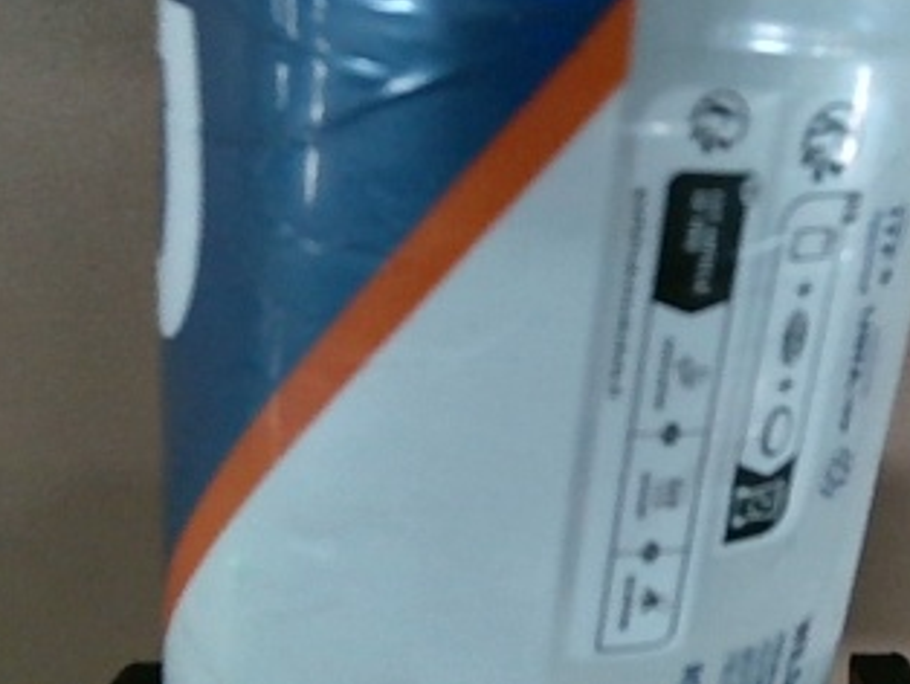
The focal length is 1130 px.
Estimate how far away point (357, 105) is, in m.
0.085
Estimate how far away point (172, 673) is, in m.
0.111
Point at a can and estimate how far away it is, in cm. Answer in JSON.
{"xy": [531, 297], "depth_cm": 8.7}
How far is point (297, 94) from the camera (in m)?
0.086
